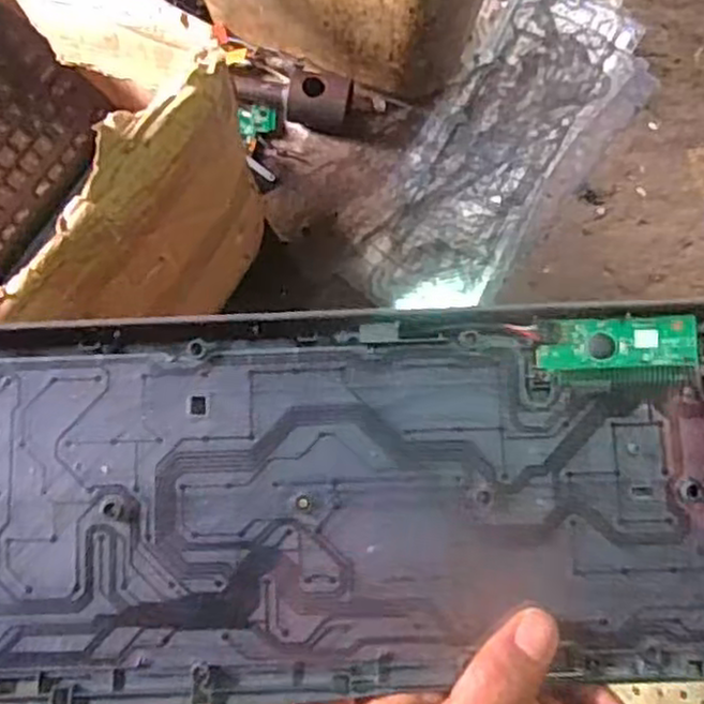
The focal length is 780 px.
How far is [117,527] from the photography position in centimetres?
31.6

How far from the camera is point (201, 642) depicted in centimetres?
31.4

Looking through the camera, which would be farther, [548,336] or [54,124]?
[54,124]

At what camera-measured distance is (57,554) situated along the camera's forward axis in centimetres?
31.4

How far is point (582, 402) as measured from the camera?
0.319 meters

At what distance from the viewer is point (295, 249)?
841mm

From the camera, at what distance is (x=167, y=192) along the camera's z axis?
1.639 feet

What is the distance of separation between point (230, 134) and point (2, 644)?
36.1 centimetres

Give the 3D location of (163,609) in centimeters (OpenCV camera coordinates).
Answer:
(-7.5, 10.1, 31.4)

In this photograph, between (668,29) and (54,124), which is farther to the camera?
(668,29)

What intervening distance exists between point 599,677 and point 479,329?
0.143 m

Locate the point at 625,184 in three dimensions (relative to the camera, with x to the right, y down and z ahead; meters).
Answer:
(0.308, -0.191, 0.876)

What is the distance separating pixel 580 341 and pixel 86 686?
0.238 m

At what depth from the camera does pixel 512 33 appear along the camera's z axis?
35.46 inches

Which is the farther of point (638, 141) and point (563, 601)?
point (638, 141)

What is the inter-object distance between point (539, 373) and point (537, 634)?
0.100 meters

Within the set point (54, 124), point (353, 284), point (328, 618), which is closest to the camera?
point (328, 618)

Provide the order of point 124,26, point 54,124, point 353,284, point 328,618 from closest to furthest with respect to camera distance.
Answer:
1. point 328,618
2. point 124,26
3. point 54,124
4. point 353,284

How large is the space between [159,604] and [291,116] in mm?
650

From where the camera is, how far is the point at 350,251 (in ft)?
2.787

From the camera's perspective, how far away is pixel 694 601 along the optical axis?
0.318 metres

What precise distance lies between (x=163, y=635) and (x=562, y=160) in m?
0.719

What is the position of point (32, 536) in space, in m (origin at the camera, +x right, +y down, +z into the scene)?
(-0.129, 0.073, 0.315)
